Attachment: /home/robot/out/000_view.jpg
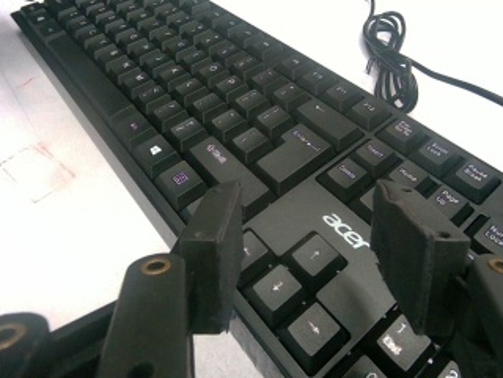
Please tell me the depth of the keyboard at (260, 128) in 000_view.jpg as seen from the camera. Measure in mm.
Estimated at 175mm.

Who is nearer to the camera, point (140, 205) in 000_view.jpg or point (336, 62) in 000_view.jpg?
Point (140, 205) in 000_view.jpg sits closer.

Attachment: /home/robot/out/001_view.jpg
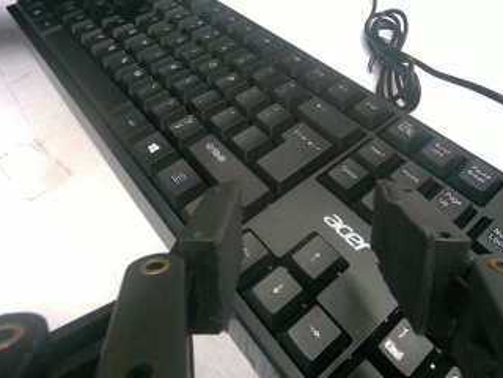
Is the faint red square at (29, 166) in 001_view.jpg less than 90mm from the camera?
No.

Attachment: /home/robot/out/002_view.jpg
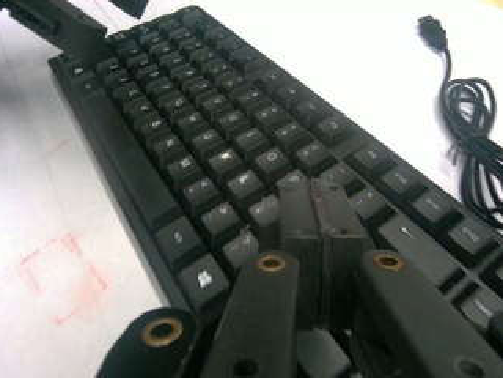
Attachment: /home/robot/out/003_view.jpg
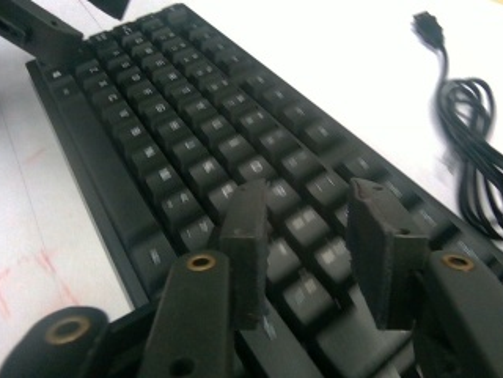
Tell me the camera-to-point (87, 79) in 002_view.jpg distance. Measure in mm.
Around 237mm.

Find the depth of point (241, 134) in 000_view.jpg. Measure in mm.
Roughly 170mm from the viewpoint.

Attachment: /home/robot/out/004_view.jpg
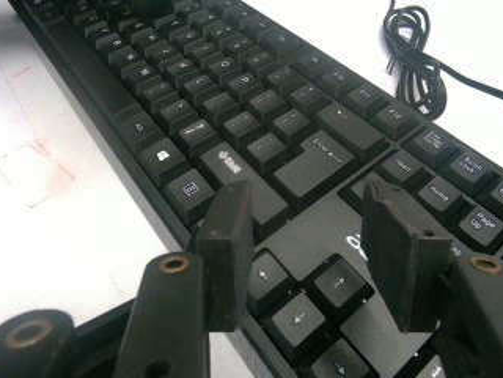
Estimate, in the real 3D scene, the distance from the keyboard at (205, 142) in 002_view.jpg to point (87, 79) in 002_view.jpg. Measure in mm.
111mm or so.

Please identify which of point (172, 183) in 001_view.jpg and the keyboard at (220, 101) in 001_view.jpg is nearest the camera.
Point (172, 183) in 001_view.jpg is closer.

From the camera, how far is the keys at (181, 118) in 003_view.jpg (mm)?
Close to 199mm.

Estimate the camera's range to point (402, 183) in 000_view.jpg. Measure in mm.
I'd say 143mm.

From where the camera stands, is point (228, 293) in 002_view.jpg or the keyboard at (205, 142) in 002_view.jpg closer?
Point (228, 293) in 002_view.jpg, I think.

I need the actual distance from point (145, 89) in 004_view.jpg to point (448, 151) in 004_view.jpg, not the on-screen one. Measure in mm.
Just about 155mm.

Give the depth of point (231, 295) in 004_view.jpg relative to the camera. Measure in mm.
That's 73mm.

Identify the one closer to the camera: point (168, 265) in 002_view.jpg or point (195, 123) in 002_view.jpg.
That would be point (168, 265) in 002_view.jpg.

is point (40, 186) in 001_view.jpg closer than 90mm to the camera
No.

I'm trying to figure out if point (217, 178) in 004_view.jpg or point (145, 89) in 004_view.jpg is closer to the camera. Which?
That's point (217, 178) in 004_view.jpg.

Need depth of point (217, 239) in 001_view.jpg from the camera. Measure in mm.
71mm from the camera.

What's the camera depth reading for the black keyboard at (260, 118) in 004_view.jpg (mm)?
It's 167mm away.

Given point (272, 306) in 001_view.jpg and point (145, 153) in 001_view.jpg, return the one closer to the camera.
It's point (272, 306) in 001_view.jpg.

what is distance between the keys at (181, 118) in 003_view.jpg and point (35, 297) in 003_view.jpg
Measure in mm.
112mm

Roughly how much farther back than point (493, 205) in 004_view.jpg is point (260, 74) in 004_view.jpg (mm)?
The gap is 56mm.

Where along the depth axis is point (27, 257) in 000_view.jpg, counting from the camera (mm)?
It's roughly 162mm from the lens.

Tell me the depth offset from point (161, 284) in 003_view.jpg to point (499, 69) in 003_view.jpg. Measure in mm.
Roughly 102mm.

